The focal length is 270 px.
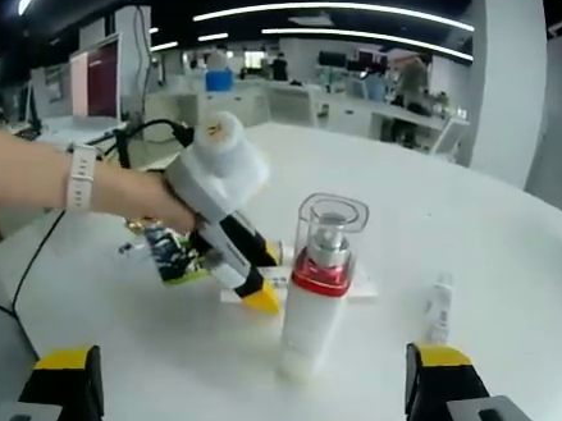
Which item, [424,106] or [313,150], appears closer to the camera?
[313,150]

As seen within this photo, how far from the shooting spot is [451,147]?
5.370 ft

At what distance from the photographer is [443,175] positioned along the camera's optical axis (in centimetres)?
78.1

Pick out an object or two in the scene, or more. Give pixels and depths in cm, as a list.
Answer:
- pump bottle [315, 285]: 15.8 cm

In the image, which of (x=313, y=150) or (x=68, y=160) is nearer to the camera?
(x=68, y=160)

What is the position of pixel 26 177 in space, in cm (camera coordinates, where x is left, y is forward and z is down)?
(19.1, 13.8, -3.0)

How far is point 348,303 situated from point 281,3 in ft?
16.79

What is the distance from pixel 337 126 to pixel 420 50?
140.80 inches

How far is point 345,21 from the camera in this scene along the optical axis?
4.13 metres

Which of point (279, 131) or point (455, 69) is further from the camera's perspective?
point (455, 69)

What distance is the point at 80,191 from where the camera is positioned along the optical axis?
172 millimetres

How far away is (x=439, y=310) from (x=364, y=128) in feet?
7.31

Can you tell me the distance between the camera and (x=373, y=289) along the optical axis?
32.6cm

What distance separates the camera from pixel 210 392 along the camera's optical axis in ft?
0.64

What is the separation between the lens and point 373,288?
32.9cm

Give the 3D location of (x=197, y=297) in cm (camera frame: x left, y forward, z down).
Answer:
(9.7, 29.9, 10.3)

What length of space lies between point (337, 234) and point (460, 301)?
29.3 cm

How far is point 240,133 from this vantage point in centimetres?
19.0
